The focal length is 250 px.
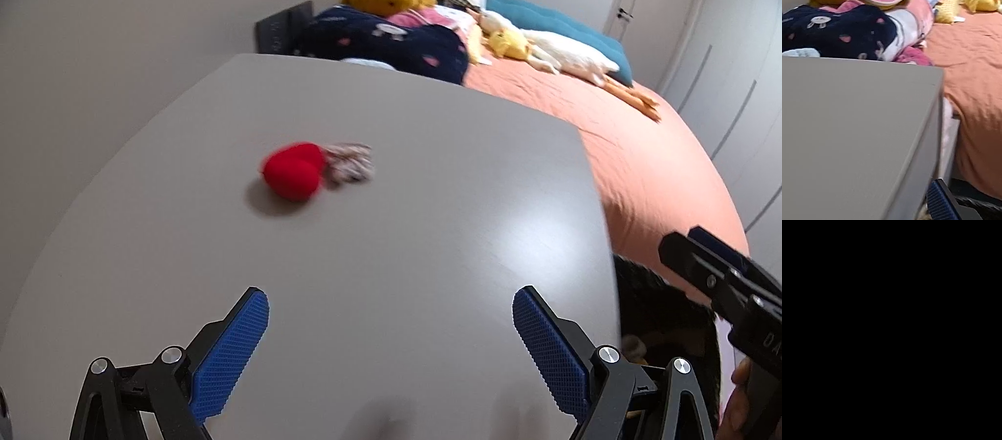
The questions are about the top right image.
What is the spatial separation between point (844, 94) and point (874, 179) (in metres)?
0.128

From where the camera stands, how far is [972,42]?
36.94 inches

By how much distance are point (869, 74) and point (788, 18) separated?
1.158 ft

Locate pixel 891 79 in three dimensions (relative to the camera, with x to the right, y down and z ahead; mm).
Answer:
(-1, -39, 308)

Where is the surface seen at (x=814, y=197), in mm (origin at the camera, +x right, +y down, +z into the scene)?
(-63, 73, 190)

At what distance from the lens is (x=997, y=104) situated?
67.3cm

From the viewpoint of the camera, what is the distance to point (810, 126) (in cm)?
25.7

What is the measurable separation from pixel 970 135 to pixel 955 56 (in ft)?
1.014

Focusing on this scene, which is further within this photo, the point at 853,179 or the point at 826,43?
the point at 826,43

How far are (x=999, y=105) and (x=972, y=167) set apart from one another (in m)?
0.217

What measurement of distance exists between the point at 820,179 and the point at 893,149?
0.071 metres

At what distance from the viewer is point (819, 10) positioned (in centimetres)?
55.3

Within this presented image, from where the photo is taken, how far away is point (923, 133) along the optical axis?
0.247 m

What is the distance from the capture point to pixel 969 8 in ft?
4.021

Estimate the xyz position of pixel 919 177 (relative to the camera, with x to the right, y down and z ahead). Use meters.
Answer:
(0.033, 0.077, 0.277)

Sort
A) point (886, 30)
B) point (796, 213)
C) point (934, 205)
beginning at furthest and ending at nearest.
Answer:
point (886, 30)
point (796, 213)
point (934, 205)

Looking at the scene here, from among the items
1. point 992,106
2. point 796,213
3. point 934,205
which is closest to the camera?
point 934,205

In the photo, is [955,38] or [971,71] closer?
[971,71]

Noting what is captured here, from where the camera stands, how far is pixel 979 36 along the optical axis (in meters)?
0.973

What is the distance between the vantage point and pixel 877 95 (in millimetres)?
284

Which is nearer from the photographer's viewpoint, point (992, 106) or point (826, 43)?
point (826, 43)

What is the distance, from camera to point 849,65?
343 millimetres

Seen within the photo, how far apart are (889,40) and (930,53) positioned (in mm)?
392
